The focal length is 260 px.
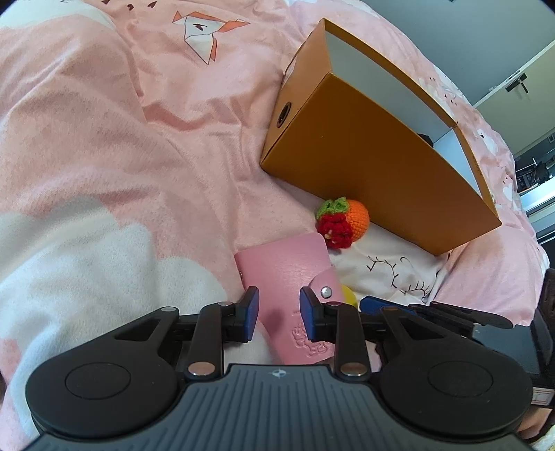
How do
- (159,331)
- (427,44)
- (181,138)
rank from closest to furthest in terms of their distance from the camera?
(159,331) < (181,138) < (427,44)

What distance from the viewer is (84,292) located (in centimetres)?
7.6

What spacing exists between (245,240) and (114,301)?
0.137 metres

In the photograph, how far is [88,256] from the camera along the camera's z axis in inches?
3.31

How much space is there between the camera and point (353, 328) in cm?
8.2

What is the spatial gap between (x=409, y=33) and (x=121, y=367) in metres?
2.166

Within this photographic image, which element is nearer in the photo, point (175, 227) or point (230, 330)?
point (230, 330)

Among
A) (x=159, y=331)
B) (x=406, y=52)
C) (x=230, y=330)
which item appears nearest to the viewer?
(x=159, y=331)

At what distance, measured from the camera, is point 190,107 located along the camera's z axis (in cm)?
21.8

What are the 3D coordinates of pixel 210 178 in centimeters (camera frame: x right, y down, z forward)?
(-5.5, -4.3, 20.3)

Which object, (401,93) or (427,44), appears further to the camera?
(427,44)

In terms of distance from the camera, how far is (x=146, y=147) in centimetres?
14.4

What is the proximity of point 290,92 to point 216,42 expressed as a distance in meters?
0.134

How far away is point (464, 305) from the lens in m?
0.288

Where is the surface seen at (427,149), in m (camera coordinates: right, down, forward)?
(0.127, -0.070, 0.185)

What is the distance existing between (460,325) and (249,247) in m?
0.182

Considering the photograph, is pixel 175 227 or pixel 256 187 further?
pixel 256 187

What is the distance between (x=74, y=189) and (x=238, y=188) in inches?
5.90

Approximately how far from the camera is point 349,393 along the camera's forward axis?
5.1 cm

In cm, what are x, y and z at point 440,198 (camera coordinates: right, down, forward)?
(17.0, -3.5, 23.1)

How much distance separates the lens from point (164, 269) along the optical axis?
0.111 m

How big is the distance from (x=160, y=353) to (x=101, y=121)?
0.122 meters

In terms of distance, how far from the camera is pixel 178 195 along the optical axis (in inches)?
6.05
